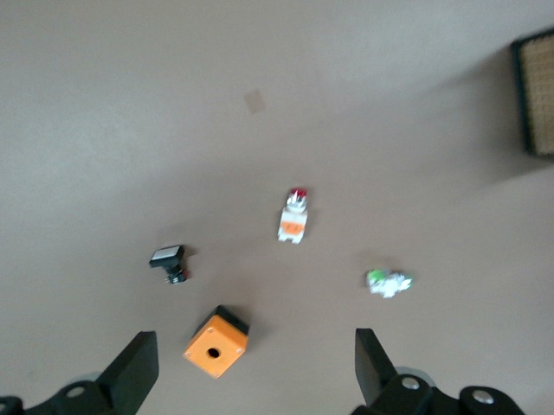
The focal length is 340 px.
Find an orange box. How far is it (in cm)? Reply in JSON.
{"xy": [215, 343], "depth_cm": 53.8}
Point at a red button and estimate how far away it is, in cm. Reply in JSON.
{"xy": [294, 217], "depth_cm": 50.1}
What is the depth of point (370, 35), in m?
0.447
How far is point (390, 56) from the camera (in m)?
0.453
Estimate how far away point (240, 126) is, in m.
0.493
